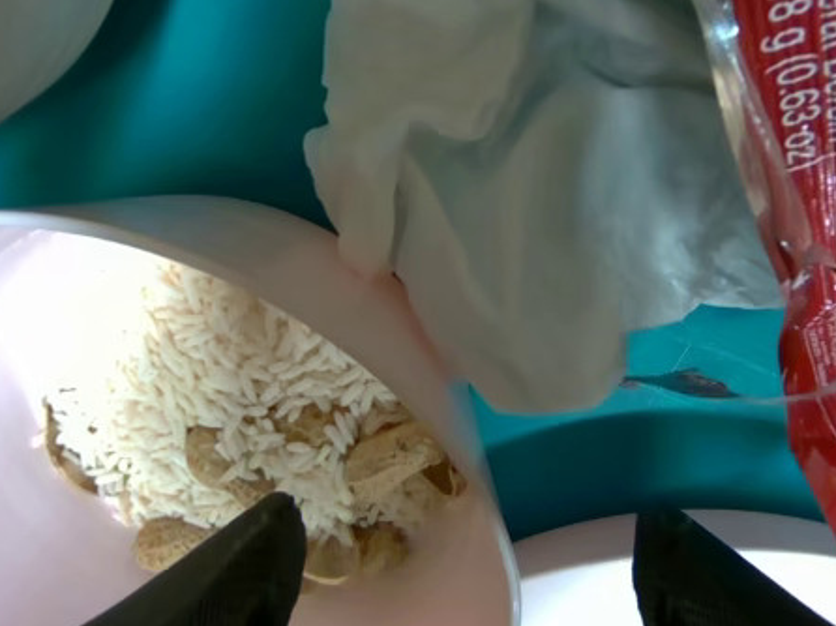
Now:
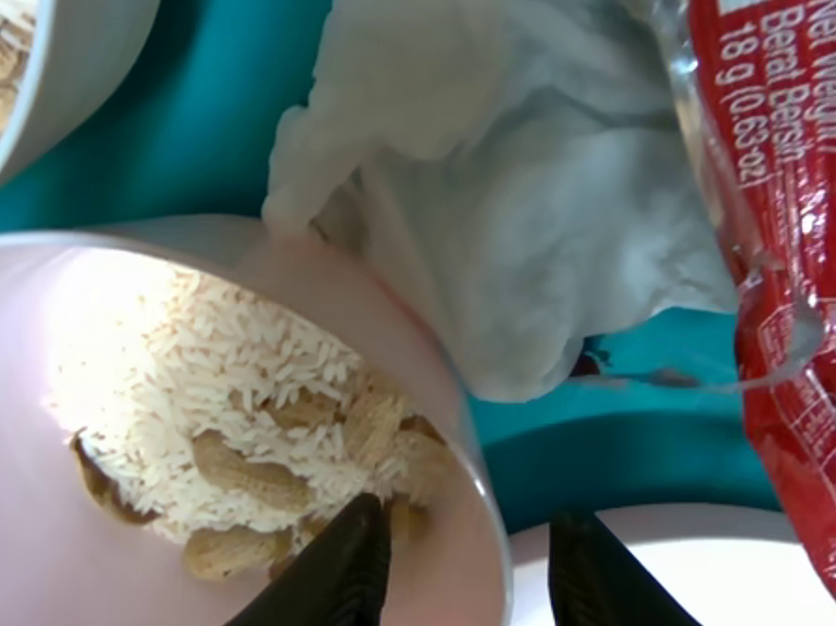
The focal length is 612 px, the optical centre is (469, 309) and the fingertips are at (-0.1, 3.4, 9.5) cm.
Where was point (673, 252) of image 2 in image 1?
[706, 237]
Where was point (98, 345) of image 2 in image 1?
[76, 338]
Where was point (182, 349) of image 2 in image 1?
[170, 347]
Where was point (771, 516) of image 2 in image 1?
[808, 525]
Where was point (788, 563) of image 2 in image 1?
[821, 575]
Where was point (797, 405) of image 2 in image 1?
out of view
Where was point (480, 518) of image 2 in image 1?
[482, 527]
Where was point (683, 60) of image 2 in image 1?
[722, 25]
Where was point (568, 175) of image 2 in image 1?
[592, 152]
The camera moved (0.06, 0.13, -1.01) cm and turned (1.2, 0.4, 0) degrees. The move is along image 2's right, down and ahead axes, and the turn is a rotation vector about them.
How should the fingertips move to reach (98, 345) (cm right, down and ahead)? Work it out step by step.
Match in image 1: (76, 338)
Lens distortion: small
Corrected for the turn = (76, 338) rotated by (-1.2, -0.4, 0) degrees = (69, 351)
Shift in x = 69 - 98 = -29 px
Pixels from centre = 69 - 469 = -400 px
Depth = (focal length × move right - pixels from centre × move ahead) / shift = (612 × 0.06 - (-400) × (-1.01)) / (-29) = (36.72 - 404) / (-29) = -367.28 / (-29) = 12.7 cm
Right of the camera = (x - centre x) × depth / focal length = (98 - 469) × 12.7 / 612 = -7.7 cm
Down from the camera = (y - centre y) × depth / focal length = (345 - 309) × 12.7 / 612 = 0.7 cm
From the fingertips = (right, down, depth) - fingertips = (-7.7, 0.7, 12.7) - (-0.1, 3.4, 9.5) = (-7.6, -2.7, 3.2) cm
Would closing now pinch that exact spot? no
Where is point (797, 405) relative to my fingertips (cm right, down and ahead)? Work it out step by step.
Match in image 1: out of view, so can't triangulate
Depth by eye ≈ 9.5 cm
Right of the camera = (x - centre x) × depth / focal length = (797 - 469) × 9.5 / 612 = 5.1 cm
Down from the camera = (y - centre y) × depth / focal length = (405 - 309) × 9.5 / 612 = 1.5 cm
From the fingertips = (right, down, depth) - fingertips = (5.1, 1.5, 9.5) - (-0.1, 3.4, 9.5) = (5.2, -1.9, 0.0) cm
Would closing now pinch that exact spot? no
